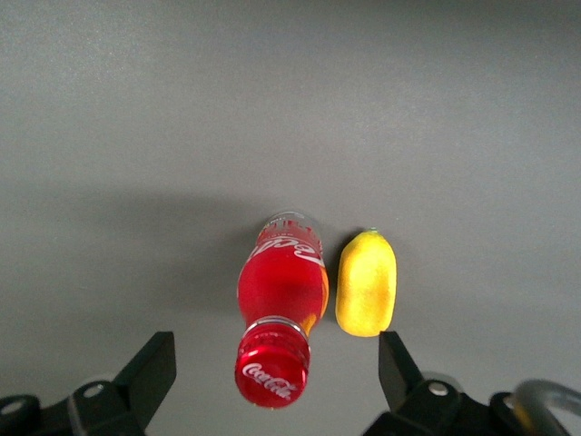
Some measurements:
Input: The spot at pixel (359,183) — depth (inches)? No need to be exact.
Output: 11 inches
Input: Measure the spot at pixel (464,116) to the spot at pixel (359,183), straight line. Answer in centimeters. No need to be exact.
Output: 10 centimeters
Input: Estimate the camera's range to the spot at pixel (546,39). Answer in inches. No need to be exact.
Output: 10 inches
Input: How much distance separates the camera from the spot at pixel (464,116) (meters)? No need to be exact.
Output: 0.27 meters
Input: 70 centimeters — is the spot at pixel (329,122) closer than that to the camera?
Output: yes
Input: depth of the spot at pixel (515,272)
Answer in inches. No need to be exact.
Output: 12 inches
